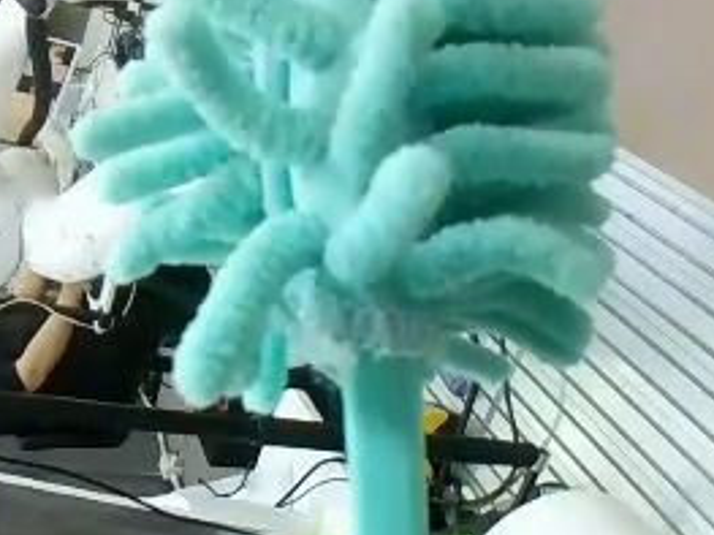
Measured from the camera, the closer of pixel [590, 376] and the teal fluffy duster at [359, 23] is the teal fluffy duster at [359, 23].
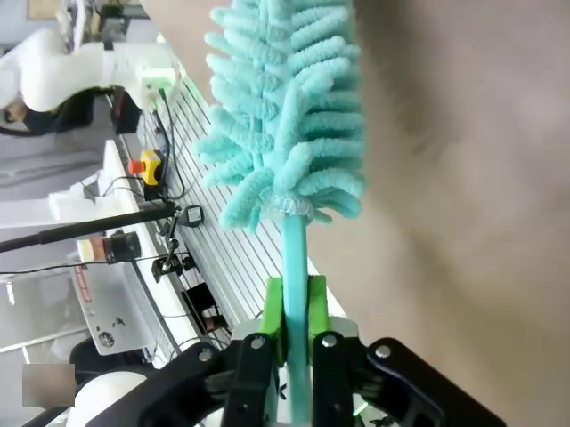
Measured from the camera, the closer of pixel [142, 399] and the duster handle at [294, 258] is pixel [142, 399].
